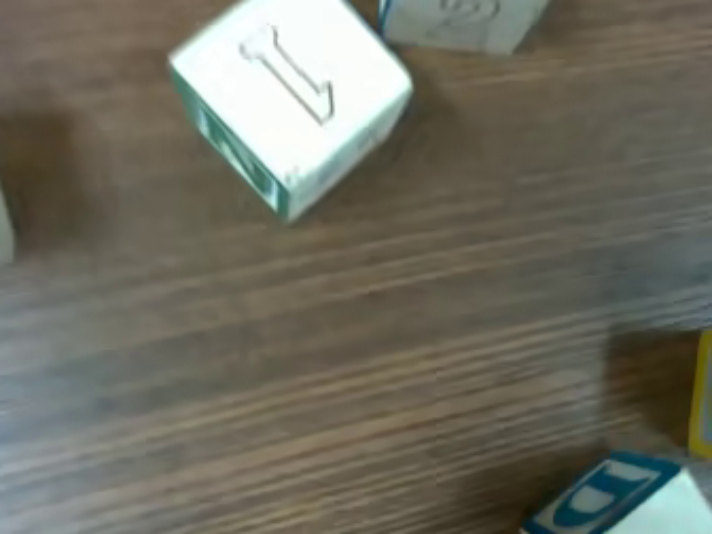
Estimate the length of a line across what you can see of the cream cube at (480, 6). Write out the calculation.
Physical span ≈ 3.3 cm
Opposite edges: (382, 6), (545, 6)
Span in the image = 545 − 382 = 163 px
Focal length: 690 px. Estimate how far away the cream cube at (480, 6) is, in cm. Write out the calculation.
Distance = focal length × physical span / span in the image = 690 × 3.3 / 163 = 14.0 cm
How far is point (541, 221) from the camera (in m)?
0.159
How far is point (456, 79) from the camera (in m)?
0.156
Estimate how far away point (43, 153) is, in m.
0.137
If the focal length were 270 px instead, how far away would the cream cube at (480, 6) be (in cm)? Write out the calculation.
Distance = focal length × physical span / span in the image = 270 × 3.3 / 163 = 5.5 cm
